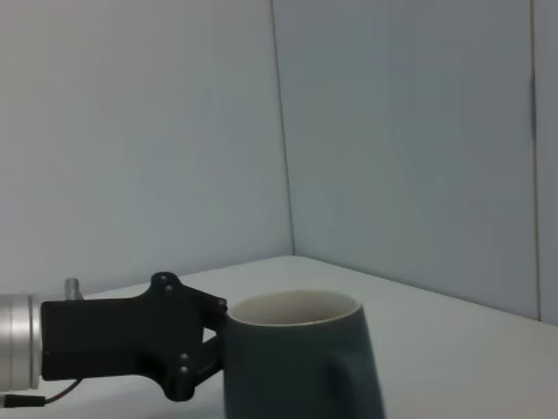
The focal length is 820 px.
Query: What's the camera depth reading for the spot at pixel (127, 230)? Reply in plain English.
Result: Its depth is about 902 mm.
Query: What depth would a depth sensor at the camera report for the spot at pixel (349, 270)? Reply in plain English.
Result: Looks like 906 mm.
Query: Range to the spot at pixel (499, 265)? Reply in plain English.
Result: 721 mm or so.
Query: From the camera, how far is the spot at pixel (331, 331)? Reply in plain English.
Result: The spot at pixel (331, 331) sits about 449 mm away.
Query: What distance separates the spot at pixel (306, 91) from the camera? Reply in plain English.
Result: I'd say 913 mm.
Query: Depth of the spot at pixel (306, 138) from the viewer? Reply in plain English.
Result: The spot at pixel (306, 138) sits about 929 mm away.
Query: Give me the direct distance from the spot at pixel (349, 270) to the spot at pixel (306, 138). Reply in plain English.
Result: It's about 158 mm.
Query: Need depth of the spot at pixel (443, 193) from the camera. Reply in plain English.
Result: Roughly 762 mm from the viewpoint.
